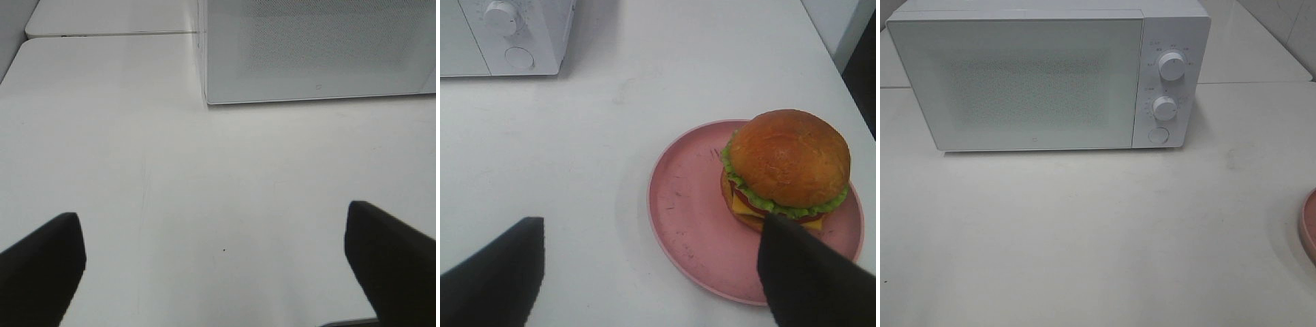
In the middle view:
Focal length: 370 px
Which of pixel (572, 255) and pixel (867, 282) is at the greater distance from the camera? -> Pixel (572, 255)
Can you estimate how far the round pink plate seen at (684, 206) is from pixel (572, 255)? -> 0.124 meters
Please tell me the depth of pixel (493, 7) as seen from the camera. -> 0.408 meters
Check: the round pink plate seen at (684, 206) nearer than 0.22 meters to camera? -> No
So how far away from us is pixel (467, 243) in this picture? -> 0.372 meters
